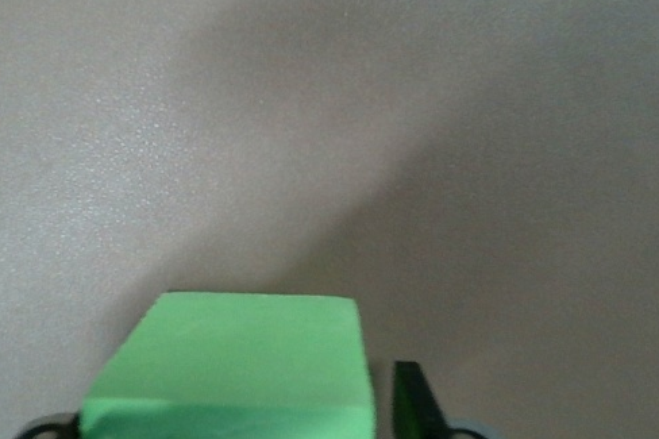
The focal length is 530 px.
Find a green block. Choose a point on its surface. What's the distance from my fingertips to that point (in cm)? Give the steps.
Where the fingertips would meet: pixel (269, 395), depth ≈ 16.4 cm
Green block: pixel (231, 408), depth ≈ 10.3 cm
Forward = object depth - fingertip depth = 10.3 - 16.4 = -6.1 cm
Right of the fingertips ≈ -0.4 cm
Down from the fingertips ≈ -2.0 cm
Straight-line distance = sqrt(forward^2 + right^2 + down^2) = sqrt((-6.1)^2 + (-0.4)^2 + (-2.0)^2) = 6.4 cm
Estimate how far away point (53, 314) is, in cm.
16.2
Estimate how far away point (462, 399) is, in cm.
17.0
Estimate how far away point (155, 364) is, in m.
0.12
